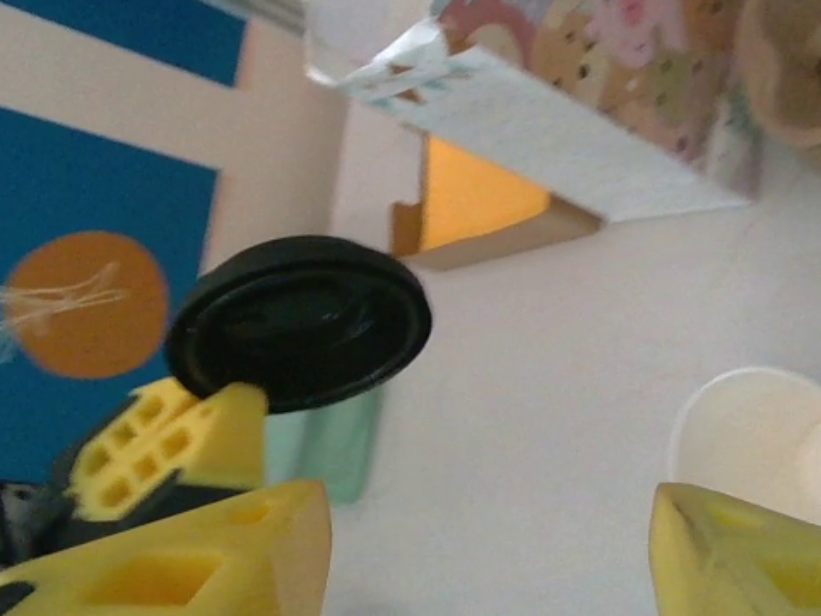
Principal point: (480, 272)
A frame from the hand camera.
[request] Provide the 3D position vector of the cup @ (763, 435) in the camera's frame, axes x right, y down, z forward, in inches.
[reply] [5.5, 3.2, 13.1]
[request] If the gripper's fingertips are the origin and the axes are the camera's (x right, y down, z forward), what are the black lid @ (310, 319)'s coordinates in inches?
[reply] [-2.4, -0.7, 5.7]
